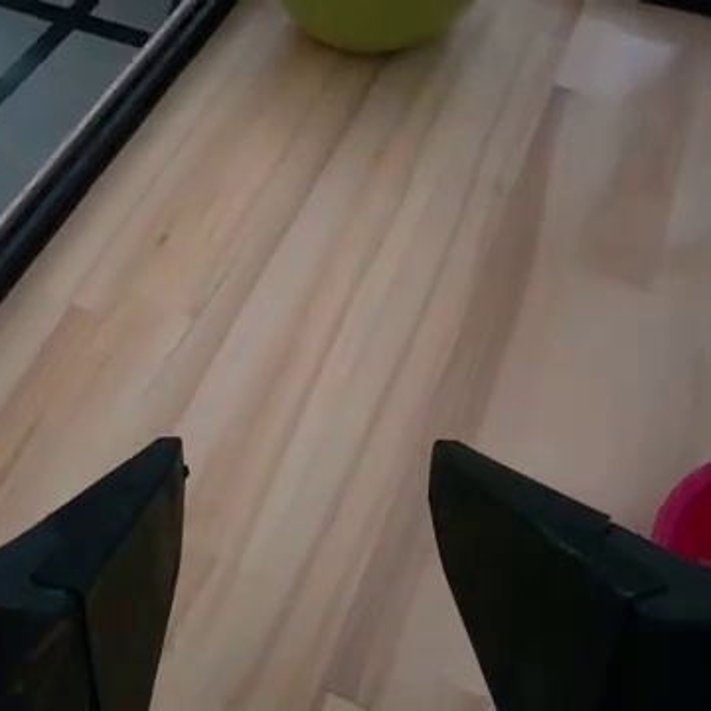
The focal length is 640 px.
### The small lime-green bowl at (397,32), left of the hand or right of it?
Should be right.

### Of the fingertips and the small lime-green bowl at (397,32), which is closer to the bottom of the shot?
The fingertips are closer to the bottom edge than the small lime-green bowl at (397,32).

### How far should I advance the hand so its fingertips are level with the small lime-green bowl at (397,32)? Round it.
About 0.40 meters, forward only.

